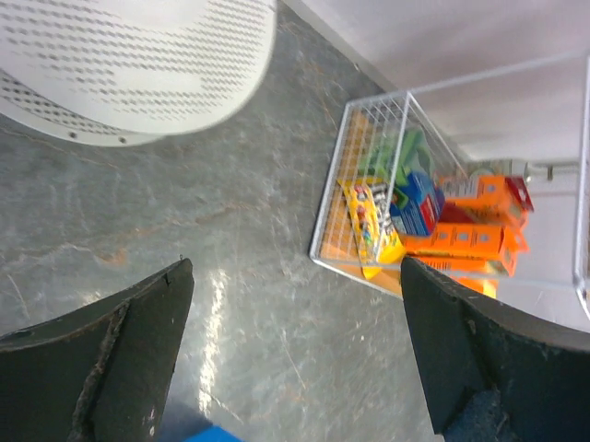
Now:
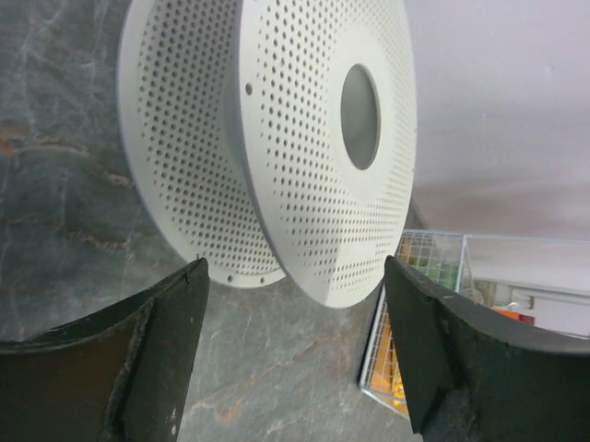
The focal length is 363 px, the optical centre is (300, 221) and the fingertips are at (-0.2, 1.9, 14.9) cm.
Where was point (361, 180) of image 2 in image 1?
[147, 7]
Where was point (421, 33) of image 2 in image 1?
out of view
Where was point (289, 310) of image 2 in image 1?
[177, 174]
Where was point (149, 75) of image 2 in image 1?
out of view
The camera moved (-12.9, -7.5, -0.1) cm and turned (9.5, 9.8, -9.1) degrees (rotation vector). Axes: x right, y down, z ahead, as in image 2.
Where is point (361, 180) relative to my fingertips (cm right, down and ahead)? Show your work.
In image 1: (147, 7)
Lens distortion: small
Without the rotation = (147, 7) rotated by (-9.5, -9.8, 9.1) degrees = (118, 43)
Shift in x = 118 - 361 = -243 px
Pixels from centre = 118 - 300 = -182 px
Depth = (focal length * move right - pixels from centre * move ahead) / shift = (363 * (-12.9) - (-182) * (-0.1)) / (-243) = (-4682.7 - 18.2) / (-243) = -4700.9 / (-243) = 19.3 cm
Right of the camera = (x - centre x) * depth / focal length = (361 - 300) * 19.3 / 363 = 3.2 cm
Down from the camera = (y - centre y) * depth / focal length = (180 - 221) * 19.3 / 363 = -2.2 cm
Offset = (right, down, depth) - fingertips = (3.2, -2.2, 19.3) - (-0.2, 1.9, 14.9) = (3.4, -4.1, 4.4) cm
Between the fingers? no
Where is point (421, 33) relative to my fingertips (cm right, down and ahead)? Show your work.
In image 1: out of view, so can't triangulate
Estimated depth ≈ 28.6 cm
Right of the camera ≈ 9.7 cm
Down from the camera ≈ -15.0 cm
Offset = (right, down, depth) - fingertips = (9.7, -15.0, 28.6) - (-0.2, 1.9, 14.9) = (9.9, -16.9, 13.7) cm
Between the fingers? no
